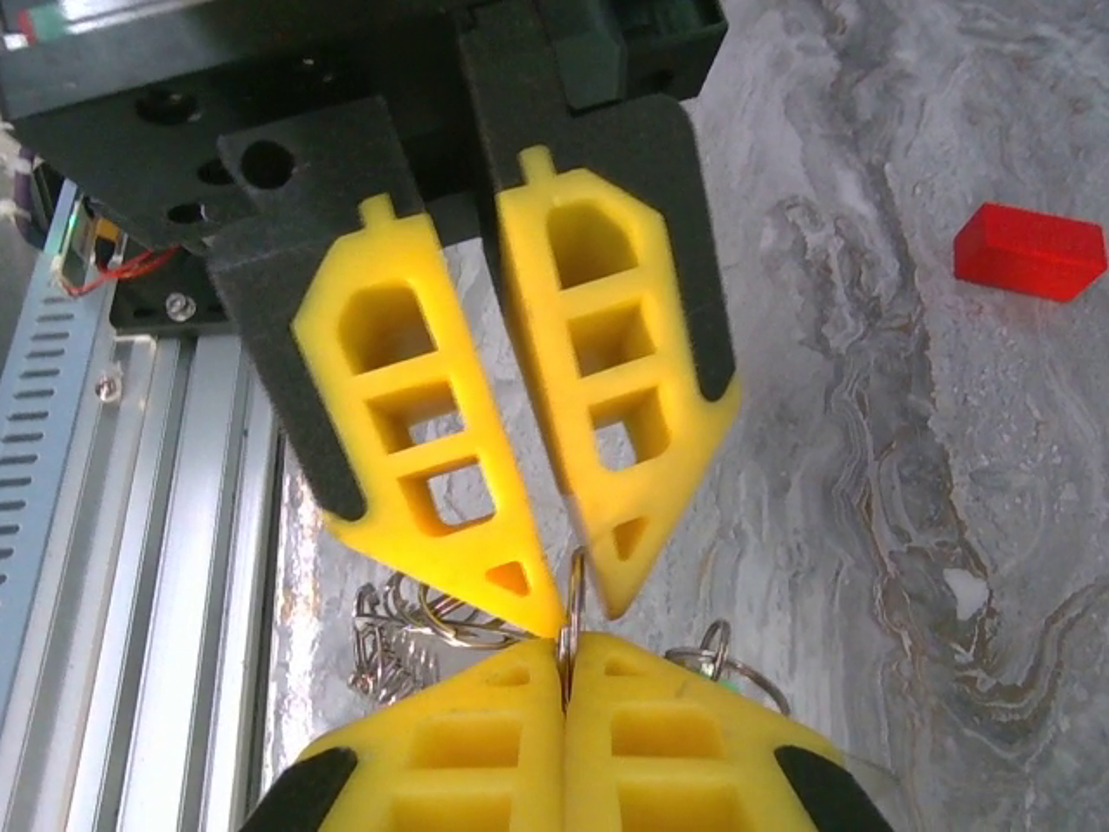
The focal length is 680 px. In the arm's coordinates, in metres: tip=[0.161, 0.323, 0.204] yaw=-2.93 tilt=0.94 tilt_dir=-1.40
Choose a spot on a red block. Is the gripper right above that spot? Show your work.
Red block: at (1014, 250)
Spot straight below the gripper: (536, 743)
Gap right in the image ≈ 0.238 m
Gap up in the image ≈ 0.216 m
Image right, in the arm's axes = (cos(yaw), sin(yaw)) = (cos(-2.93), sin(-2.93)) = (-0.978, -0.210)
Image up, in the arm's axes = (-sin(yaw), cos(yaw)) = (0.210, -0.978)
Move = gap right × image right + gap up × image up = 0.238 × (-0.978, -0.210) + 0.216 × (0.210, -0.978) = (-0.187, -0.261) m
New position = tip + move = (0.161, 0.323) + (-0.187, -0.261) = (-0.026, 0.062) m
Length of the move = √((-0.187)² + (-0.261)²) = 0.321 m
Lined up (within 0.02 m)? 0.321 ≥ 0.02, so no
